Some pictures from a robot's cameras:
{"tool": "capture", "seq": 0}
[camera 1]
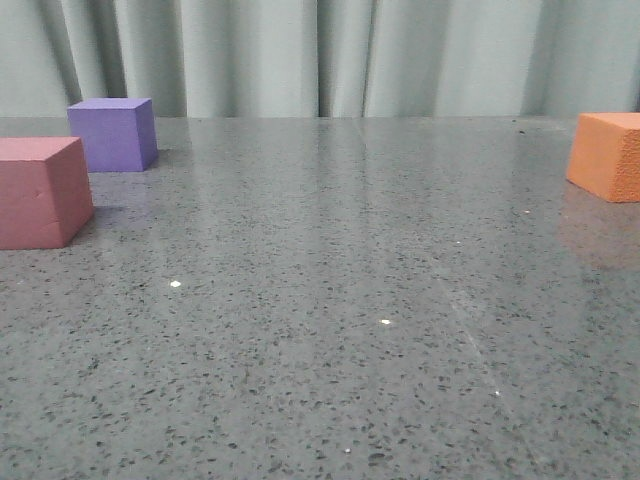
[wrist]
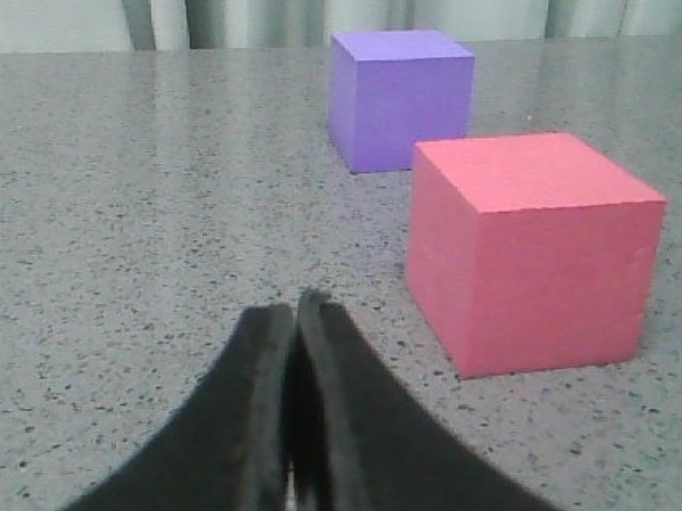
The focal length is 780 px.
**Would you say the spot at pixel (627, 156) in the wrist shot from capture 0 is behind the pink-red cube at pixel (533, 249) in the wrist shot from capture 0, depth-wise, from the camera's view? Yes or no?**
Yes.

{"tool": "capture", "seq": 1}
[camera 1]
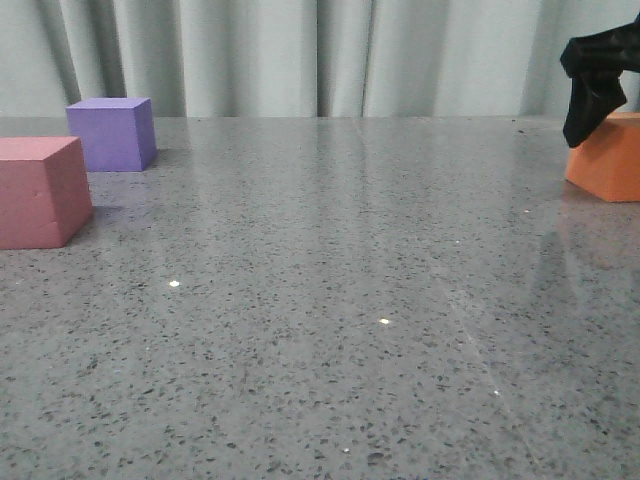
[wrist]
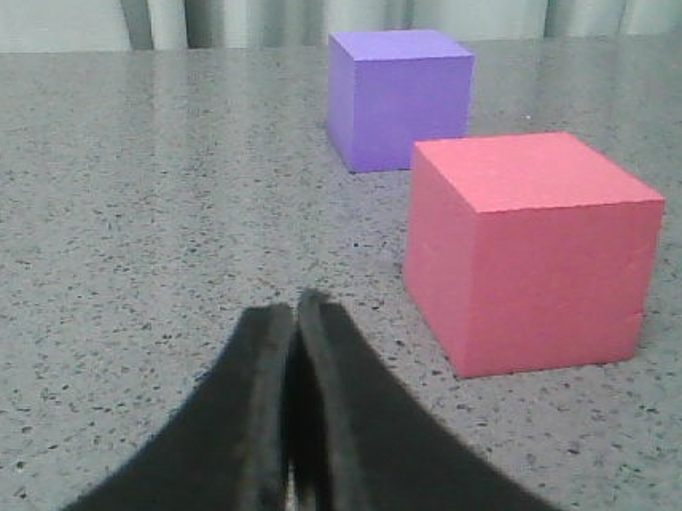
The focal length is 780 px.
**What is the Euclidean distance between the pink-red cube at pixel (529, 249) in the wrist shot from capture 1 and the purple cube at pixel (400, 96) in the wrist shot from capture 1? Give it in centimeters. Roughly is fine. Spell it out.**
Seventeen centimetres.

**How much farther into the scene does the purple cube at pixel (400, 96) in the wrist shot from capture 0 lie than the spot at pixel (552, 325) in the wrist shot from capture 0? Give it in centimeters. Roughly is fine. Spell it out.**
Thirteen centimetres.

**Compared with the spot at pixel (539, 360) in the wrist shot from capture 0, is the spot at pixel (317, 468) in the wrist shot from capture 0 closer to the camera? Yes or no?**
Yes.

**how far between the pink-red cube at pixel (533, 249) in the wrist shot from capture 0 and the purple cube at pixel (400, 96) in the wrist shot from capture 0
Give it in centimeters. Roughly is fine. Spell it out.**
Seventeen centimetres.

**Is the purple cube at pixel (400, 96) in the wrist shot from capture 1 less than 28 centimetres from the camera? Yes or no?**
No.

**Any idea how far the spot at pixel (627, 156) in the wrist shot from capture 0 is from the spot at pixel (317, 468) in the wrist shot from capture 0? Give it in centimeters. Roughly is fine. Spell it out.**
Thirty-eight centimetres.

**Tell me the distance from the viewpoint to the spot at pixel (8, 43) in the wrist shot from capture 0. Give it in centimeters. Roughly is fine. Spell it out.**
Fifty-nine centimetres.

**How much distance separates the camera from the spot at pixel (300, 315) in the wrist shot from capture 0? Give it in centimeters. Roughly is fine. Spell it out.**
Twelve centimetres.

